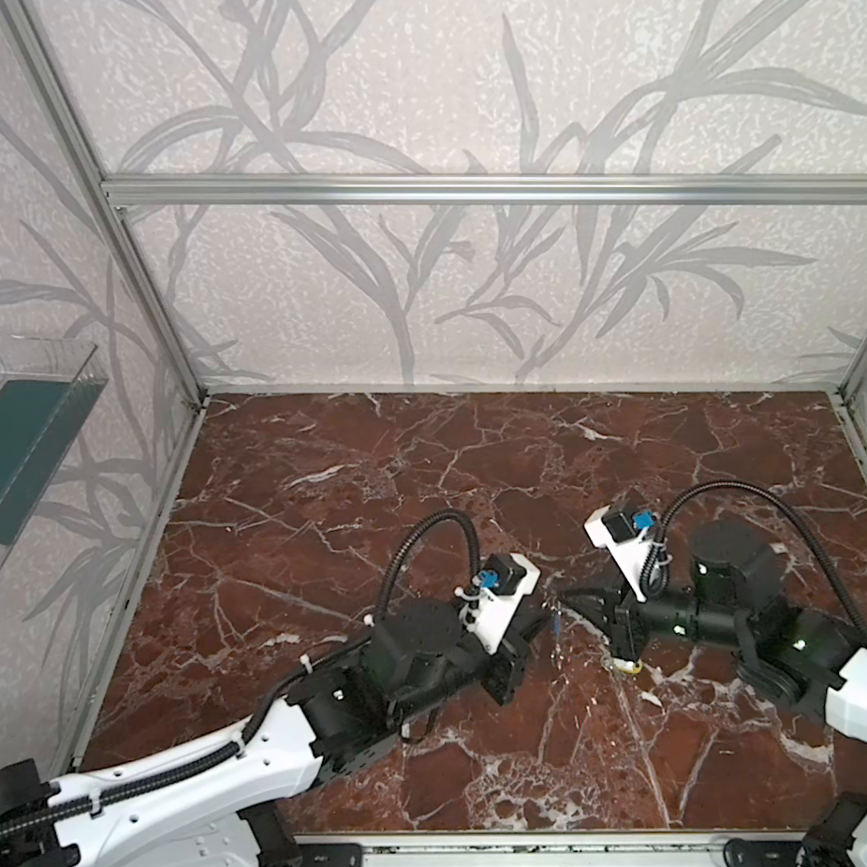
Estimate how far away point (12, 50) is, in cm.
80.0
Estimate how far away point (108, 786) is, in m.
0.456
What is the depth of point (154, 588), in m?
0.988
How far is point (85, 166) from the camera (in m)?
0.909
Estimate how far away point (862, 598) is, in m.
0.985
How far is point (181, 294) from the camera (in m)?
1.114
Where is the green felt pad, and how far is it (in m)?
(7, 459), 0.654 m
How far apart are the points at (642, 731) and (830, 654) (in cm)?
36.8
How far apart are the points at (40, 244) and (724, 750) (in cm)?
106.0
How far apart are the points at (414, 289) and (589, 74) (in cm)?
41.2
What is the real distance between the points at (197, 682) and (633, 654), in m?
0.581
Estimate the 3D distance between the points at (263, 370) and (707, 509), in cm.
80.3
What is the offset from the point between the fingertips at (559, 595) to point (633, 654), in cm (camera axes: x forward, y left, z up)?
-8.3, -6.3, -4.0
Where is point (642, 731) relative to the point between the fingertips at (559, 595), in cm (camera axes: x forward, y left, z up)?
12.3, -11.7, -19.7
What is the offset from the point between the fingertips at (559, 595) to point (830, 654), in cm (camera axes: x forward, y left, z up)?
-18.2, -20.2, -1.0
